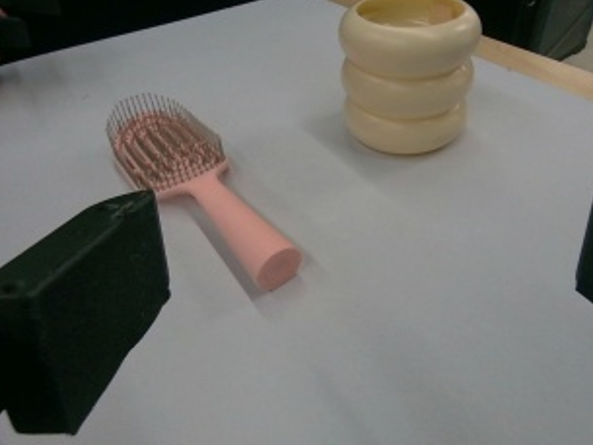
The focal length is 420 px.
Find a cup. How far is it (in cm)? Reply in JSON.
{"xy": [407, 70], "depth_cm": 28.7}
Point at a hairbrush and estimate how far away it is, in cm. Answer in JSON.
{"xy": [197, 187], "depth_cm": 28.9}
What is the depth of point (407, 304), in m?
0.238
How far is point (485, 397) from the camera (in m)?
0.197
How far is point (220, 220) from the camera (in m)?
0.263
